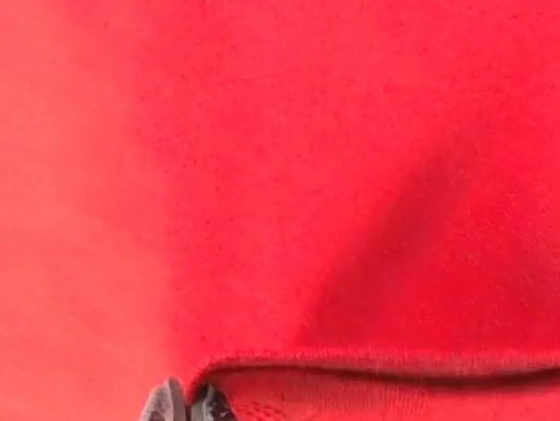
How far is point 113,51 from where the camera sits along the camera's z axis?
0.19 metres

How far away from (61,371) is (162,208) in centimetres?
6.1

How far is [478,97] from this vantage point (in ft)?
0.56

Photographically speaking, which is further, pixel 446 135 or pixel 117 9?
pixel 117 9

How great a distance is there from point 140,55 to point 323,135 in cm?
4.9

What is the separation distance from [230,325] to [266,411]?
0.075ft

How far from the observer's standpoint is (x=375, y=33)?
17.4 cm

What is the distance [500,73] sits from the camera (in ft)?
0.56

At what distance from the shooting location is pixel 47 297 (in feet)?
0.70

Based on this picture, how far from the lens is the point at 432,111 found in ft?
0.56

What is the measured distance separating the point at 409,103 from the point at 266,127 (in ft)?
0.11

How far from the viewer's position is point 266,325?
18.8 cm

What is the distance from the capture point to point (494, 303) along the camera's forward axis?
176 mm

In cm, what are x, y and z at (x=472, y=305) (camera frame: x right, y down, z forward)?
(4.2, 2.1, 17.7)

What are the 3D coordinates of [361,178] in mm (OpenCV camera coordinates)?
(17, -7, 177)

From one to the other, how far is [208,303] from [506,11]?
0.301 feet

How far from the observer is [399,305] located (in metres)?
0.18

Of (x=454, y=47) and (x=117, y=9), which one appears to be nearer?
(x=454, y=47)

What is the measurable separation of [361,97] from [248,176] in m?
0.03

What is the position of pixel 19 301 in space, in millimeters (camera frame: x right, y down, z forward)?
(-74, 26, 216)
